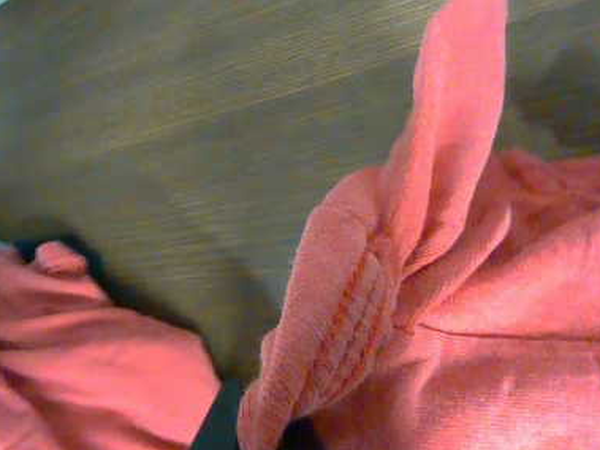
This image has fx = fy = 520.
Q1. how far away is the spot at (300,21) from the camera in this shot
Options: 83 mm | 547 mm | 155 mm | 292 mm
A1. 292 mm

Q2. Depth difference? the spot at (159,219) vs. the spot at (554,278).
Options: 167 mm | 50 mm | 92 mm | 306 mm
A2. 167 mm

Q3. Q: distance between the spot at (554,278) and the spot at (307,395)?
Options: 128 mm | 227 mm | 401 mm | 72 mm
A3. 128 mm

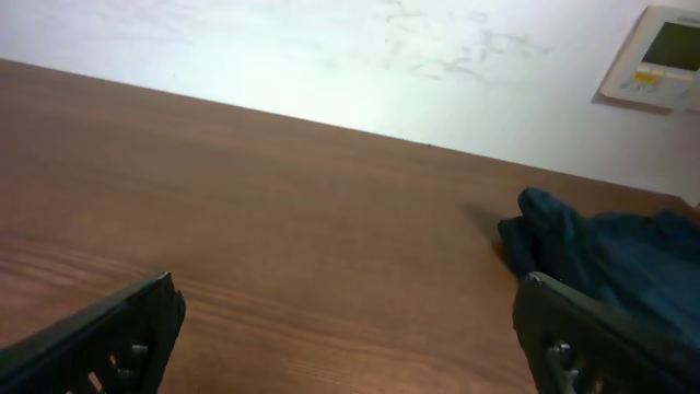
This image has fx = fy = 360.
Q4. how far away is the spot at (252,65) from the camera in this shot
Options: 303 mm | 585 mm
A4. 585 mm

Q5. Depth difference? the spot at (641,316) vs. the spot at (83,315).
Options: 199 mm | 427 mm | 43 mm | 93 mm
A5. 199 mm

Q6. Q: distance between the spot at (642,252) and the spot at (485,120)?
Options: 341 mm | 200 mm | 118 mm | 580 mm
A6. 341 mm

